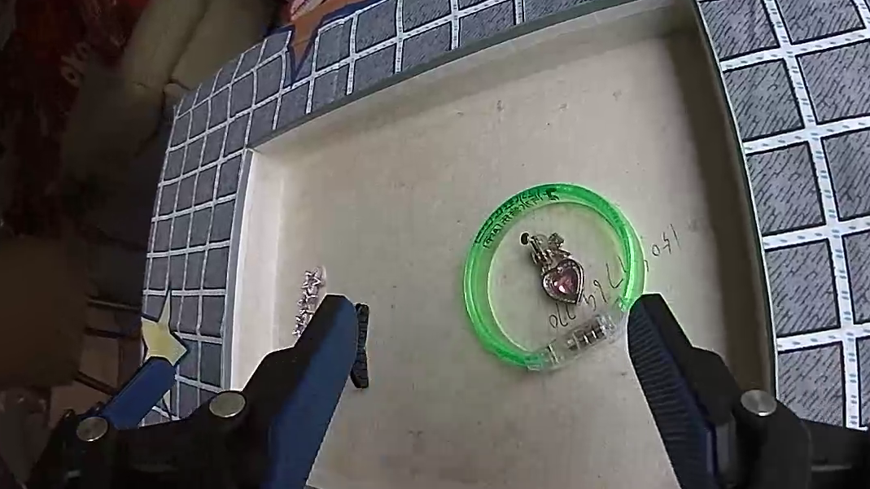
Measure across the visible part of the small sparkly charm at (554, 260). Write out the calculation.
Physical size ≈ 3.1 cm
Edge pixels: (543, 237), (575, 304)
Apparent size = √((575 − 543)² + (304 − 237)²) = 74 px
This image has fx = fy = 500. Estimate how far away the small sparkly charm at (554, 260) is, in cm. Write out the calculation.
Distance = focal length × physical size / apparent size = 500 × 3.1 / 74 = 20.9 cm
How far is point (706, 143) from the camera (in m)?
0.189
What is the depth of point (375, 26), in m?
0.325
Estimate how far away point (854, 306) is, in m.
0.142
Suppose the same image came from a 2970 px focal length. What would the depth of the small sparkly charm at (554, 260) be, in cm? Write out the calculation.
Distance = focal length × physical size / apparent size = 2970 × 3.1 / 74 = 124.4 cm
